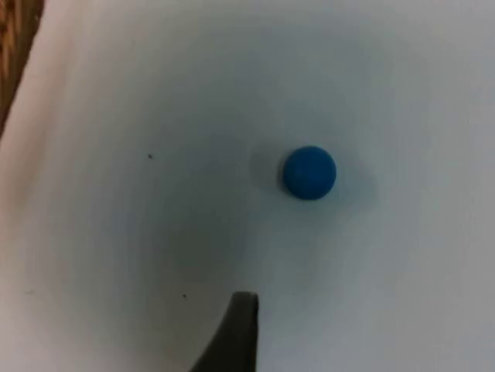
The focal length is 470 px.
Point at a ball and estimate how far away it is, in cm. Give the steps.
Location: (309, 171)
Edges: (308, 146), (308, 200)
Span in the image = 200 - 146 = 54 px
Real span ≈ 4.4 cm
Depth = focal length · real span / span in the image = 470 · 4.4 / 54 = 38.3 cm
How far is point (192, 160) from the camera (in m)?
0.406
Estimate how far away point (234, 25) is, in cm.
43.0
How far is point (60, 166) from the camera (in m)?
0.403
